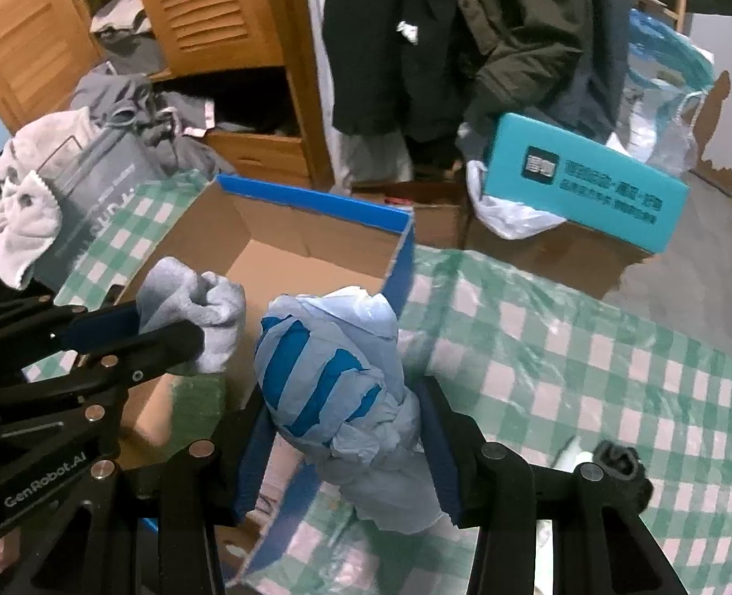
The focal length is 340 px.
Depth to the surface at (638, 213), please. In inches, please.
15.9 inches or so.

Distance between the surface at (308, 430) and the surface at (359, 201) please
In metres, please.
0.226 metres or so.

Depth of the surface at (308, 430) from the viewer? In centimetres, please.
Approximately 9.1 centimetres.

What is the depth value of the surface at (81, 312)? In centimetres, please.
11.9 centimetres.

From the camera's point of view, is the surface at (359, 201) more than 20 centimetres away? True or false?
True

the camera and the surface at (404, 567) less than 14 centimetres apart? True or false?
False

